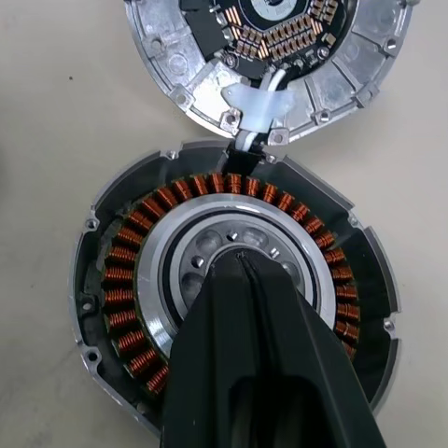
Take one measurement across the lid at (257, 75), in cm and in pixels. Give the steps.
Physical size ≈ 7.6 cm
Endpoints: (151, 75), (385, 75)
Size in pixels = 385 - 151 = 234 px
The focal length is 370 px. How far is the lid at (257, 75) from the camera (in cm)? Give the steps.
Depth = focal length × physical size / size in pixels = 370 × 7.6 / 234 = 12.0 cm
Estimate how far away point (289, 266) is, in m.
0.11
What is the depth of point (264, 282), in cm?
7.4
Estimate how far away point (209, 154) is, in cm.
11.8
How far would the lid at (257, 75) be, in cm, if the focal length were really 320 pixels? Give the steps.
Depth = focal length × physical size / size in pixels = 320 × 7.6 / 234 = 10.4 cm
